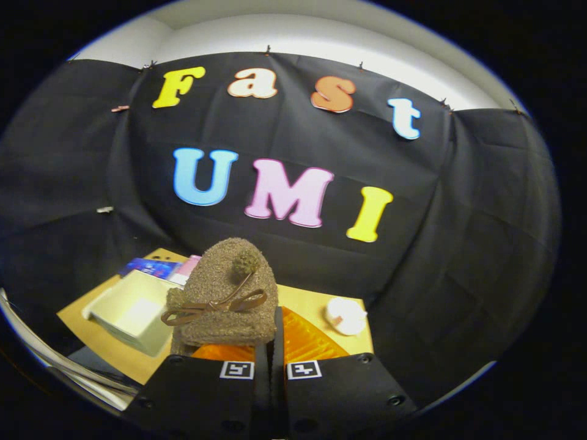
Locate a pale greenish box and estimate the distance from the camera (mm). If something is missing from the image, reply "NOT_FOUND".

[131, 311], 473 mm

